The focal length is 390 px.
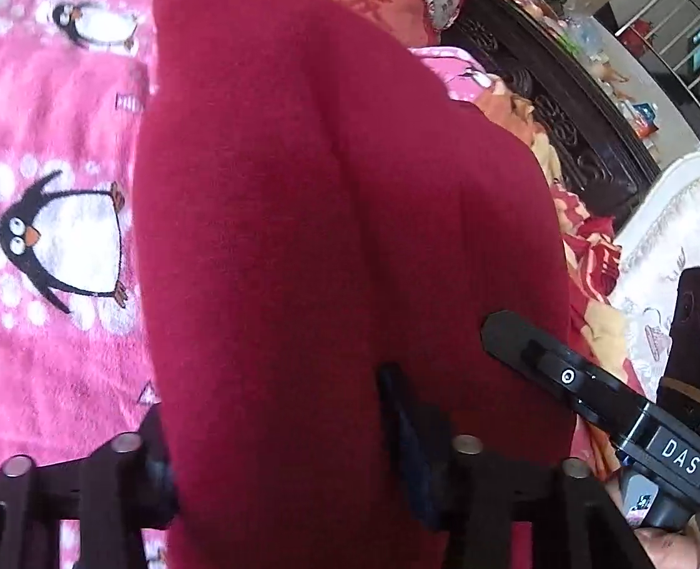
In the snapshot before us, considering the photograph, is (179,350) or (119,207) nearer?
(179,350)

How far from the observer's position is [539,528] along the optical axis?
2.75 inches

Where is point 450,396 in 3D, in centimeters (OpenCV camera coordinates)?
(3.6, 3.9, 12.7)

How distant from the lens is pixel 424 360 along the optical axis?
12.5 centimetres

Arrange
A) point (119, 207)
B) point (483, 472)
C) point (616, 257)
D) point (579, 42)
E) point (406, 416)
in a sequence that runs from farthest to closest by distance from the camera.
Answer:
point (579, 42), point (616, 257), point (119, 207), point (406, 416), point (483, 472)

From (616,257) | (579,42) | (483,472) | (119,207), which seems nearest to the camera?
(483,472)

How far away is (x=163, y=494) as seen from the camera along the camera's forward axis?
6.9 cm

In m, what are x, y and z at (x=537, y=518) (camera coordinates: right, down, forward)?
(0.047, 0.055, 0.072)

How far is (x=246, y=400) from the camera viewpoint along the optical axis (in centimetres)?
8.2

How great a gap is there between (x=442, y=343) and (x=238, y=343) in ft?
0.24

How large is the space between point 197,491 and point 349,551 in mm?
45

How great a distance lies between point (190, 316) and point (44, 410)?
81 millimetres

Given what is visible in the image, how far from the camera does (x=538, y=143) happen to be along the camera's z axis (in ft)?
1.51

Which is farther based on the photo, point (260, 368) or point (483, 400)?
point (483, 400)

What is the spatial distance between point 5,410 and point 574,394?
8.05 inches

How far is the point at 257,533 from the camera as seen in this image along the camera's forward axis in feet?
0.25

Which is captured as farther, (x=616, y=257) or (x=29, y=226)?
(x=616, y=257)

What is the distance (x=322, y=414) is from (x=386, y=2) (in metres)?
0.80

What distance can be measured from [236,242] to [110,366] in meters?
0.08

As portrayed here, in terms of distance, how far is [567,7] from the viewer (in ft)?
3.64

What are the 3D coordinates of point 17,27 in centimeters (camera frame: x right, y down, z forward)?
(-15.6, -12.9, 10.1)

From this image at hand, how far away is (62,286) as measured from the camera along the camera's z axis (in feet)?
0.36

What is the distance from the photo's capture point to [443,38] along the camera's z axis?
1.05 metres
